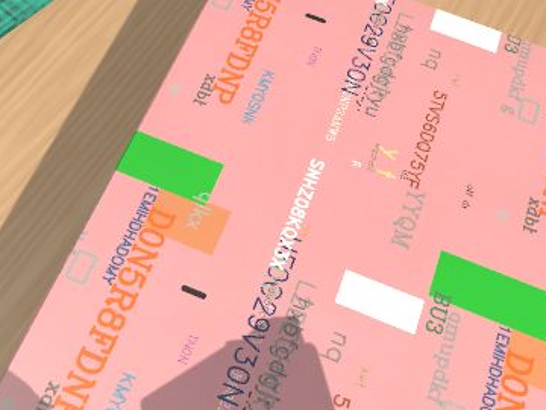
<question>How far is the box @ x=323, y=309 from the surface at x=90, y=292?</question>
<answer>6.2cm.</answer>
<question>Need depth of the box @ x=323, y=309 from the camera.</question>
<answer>18.5cm.</answer>
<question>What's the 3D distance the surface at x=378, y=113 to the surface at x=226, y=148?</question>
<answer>4.9cm.</answer>
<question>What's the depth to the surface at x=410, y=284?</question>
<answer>19.3cm.</answer>
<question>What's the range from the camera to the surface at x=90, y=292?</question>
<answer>17.7cm.</answer>
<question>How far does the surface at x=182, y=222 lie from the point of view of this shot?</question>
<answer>19.0cm.</answer>
